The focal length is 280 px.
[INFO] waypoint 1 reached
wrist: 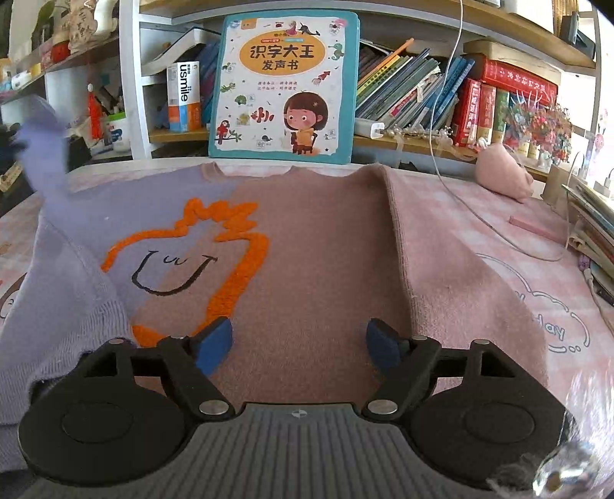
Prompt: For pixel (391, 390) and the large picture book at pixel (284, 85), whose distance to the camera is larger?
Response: The large picture book at pixel (284, 85)

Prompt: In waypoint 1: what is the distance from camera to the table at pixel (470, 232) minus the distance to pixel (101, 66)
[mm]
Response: -376 millimetres

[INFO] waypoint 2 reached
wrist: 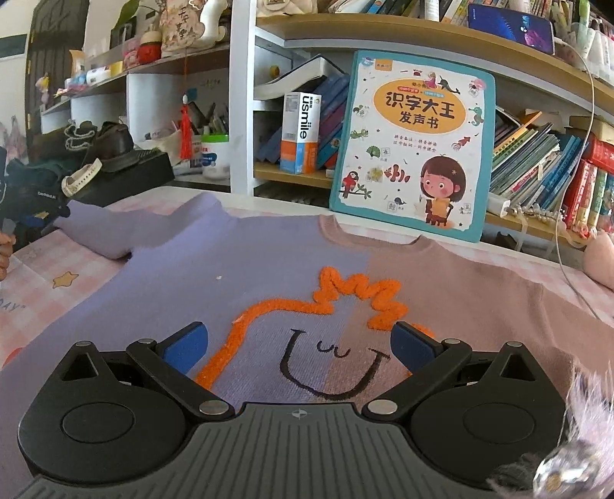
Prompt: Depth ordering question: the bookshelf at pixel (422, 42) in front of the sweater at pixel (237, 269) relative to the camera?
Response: No

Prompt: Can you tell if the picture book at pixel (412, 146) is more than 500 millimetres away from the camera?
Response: No

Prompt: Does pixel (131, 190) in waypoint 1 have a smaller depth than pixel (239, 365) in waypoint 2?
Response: No

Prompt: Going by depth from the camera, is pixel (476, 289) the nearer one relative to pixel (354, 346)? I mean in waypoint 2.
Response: No

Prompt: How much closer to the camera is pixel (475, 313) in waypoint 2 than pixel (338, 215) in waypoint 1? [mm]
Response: 58 millimetres

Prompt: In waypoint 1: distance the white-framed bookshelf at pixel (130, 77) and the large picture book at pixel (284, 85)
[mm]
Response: 310 millimetres

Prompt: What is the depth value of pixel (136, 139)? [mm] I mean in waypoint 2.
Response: 680 millimetres

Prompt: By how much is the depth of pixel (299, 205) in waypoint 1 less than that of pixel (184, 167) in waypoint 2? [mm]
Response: 366 millimetres

